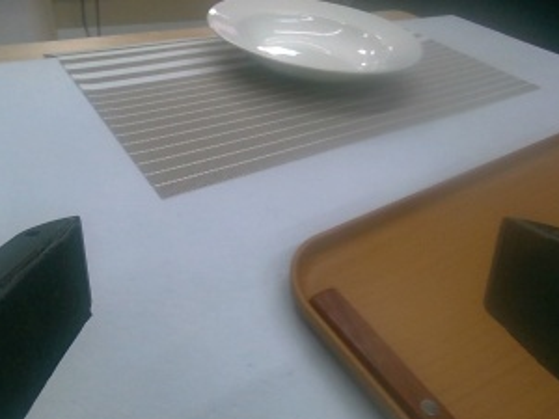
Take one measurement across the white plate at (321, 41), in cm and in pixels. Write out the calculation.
Actual span ≈ 20.0 cm
Edge pixels: (213, 28), (419, 51)
Span in the image = √((419 - 213)² + (51 - 28)²) = 207 px
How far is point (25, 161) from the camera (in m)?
0.253
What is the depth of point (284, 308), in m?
0.193
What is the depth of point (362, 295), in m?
0.201
